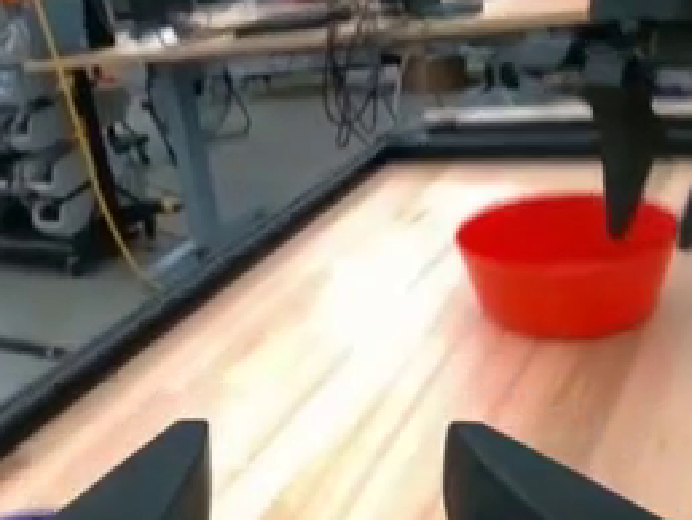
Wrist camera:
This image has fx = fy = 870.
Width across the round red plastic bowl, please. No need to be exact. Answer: 10 centimetres
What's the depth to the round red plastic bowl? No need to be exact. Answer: 45 centimetres
